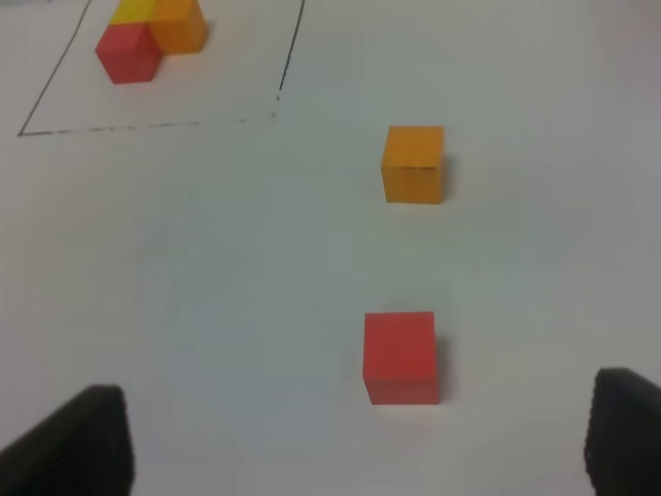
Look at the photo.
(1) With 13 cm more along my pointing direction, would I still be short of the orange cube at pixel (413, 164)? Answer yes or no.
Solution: yes
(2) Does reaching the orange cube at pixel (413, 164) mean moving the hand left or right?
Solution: right
